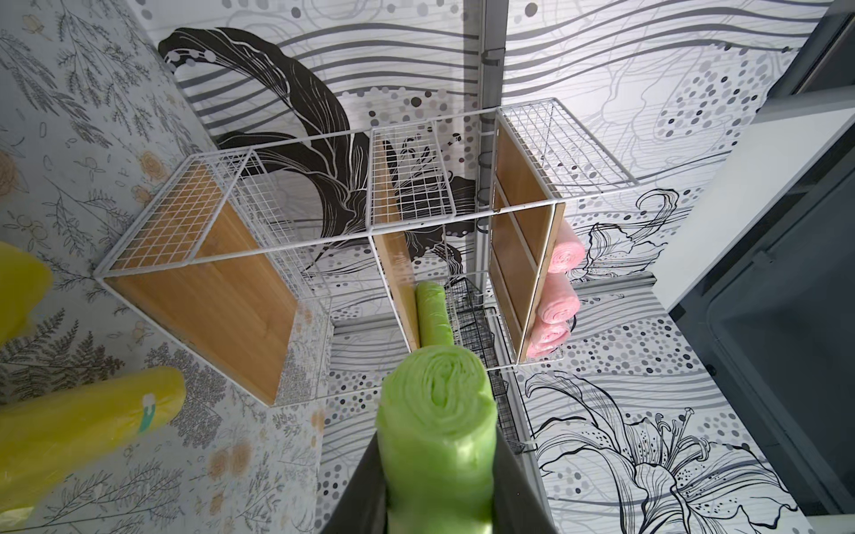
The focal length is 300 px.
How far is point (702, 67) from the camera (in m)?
0.483
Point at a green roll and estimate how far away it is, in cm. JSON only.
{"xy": [437, 405], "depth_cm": 7.0}
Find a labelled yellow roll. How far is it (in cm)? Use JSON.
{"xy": [99, 405], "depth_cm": 21.2}
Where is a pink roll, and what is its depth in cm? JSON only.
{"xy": [559, 305], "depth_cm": 36.4}
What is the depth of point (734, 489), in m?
0.598
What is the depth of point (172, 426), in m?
0.312
